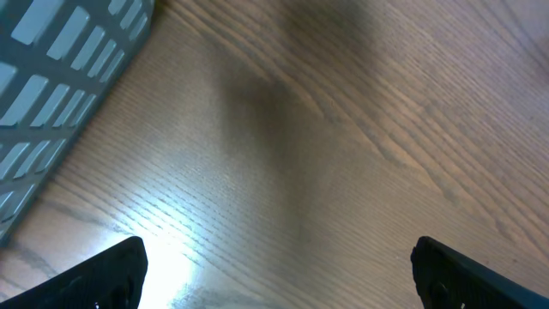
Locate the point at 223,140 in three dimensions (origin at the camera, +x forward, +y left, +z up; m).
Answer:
(0.259, 0.049, 0.014)

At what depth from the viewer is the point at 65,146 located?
226mm

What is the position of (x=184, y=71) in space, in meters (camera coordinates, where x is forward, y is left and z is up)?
(0.251, 0.083, 0.075)

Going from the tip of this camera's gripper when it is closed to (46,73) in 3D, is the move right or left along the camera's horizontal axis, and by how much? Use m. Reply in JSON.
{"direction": "left", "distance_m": 0.124}

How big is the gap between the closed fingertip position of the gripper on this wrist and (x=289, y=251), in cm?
19.0

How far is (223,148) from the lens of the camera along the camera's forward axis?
0.26 meters

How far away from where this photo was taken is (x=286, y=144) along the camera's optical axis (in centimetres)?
27.1

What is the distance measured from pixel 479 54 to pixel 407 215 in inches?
7.86

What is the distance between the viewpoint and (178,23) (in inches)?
9.82

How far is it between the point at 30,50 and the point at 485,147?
0.41m

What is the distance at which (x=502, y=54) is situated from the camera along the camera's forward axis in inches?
12.55

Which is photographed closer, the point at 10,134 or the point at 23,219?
the point at 10,134

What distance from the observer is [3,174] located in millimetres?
167

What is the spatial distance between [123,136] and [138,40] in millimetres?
83

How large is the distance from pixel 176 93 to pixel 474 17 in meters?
0.34

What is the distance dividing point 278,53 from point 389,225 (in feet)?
0.69

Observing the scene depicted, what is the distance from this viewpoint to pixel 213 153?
0.846ft

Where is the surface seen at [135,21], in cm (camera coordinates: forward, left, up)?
(21.1, 10.8, 10.2)

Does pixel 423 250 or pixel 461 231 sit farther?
pixel 461 231

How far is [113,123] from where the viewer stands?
24.1cm

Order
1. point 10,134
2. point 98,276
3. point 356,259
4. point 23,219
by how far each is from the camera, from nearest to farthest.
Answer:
point 98,276, point 10,134, point 23,219, point 356,259

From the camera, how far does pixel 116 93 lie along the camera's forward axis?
0.24 m

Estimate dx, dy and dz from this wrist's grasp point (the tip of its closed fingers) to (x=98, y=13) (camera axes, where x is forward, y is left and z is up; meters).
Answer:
(0.065, 0.103, 0.116)

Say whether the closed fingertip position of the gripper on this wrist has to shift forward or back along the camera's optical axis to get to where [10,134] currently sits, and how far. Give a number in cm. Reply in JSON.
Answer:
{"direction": "forward", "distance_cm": 5.7}

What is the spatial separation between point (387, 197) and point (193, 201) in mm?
197

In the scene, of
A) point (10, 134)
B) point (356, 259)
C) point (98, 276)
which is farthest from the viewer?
point (356, 259)

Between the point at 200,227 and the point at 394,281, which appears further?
the point at 394,281
